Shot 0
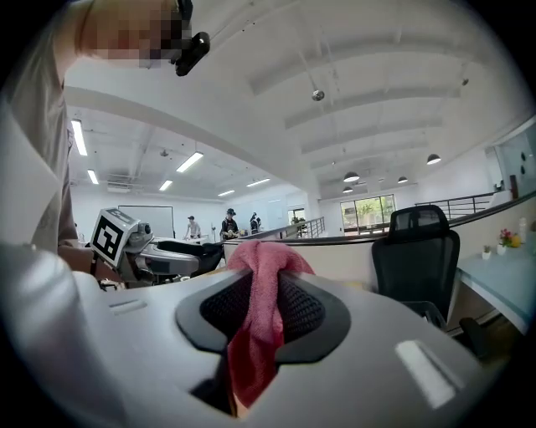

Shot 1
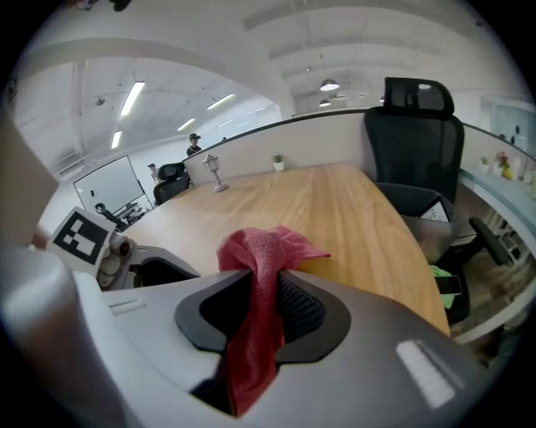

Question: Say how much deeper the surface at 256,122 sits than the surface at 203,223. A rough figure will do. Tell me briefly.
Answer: 13 feet more distance.

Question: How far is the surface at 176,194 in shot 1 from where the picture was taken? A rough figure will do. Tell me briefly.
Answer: 3 feet or so.

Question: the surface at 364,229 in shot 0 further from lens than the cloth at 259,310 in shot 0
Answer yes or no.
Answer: yes

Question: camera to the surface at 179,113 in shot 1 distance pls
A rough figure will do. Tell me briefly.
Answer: Around 13 feet.

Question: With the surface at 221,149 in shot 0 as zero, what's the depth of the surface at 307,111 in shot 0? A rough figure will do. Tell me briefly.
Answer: by 3 feet

